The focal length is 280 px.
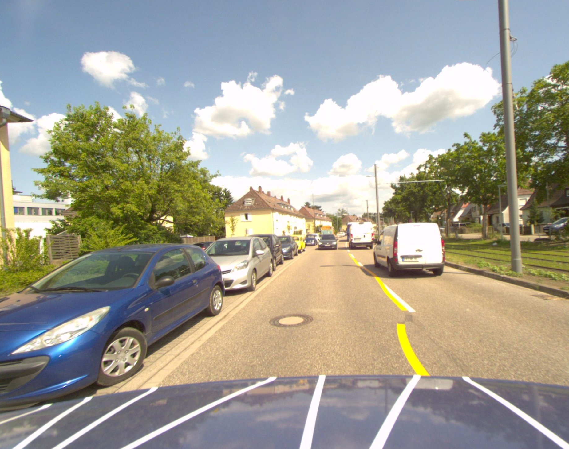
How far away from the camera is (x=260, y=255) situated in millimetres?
8299

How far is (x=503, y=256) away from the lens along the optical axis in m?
14.2

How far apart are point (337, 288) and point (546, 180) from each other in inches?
740

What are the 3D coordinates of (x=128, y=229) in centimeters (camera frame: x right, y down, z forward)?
(-861, 33, 1724)

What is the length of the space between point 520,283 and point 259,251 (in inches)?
305

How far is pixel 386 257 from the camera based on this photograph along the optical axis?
29.0ft

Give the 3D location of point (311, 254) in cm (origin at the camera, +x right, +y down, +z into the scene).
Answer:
(230, 237, 2192)

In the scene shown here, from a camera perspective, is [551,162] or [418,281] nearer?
[418,281]

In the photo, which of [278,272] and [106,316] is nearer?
[106,316]

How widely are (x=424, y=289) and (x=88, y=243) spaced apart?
51.5ft

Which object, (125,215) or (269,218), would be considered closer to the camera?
(125,215)

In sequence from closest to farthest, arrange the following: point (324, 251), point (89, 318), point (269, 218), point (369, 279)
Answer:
point (89, 318)
point (369, 279)
point (324, 251)
point (269, 218)

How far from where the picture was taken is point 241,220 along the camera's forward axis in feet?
173

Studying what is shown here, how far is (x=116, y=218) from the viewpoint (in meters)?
16.9

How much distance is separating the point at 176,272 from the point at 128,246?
14142mm

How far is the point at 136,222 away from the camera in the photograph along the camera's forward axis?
1842cm

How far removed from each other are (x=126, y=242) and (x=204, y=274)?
14144 mm

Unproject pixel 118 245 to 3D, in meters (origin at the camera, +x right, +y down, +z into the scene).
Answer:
(-7.89, 1.08, 14.86)

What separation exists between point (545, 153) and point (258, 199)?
4207cm

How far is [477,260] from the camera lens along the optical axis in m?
13.1

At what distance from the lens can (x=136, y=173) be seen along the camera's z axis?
663 inches

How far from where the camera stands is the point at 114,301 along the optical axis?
3.53 metres

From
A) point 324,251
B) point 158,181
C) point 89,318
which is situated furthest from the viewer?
point 324,251
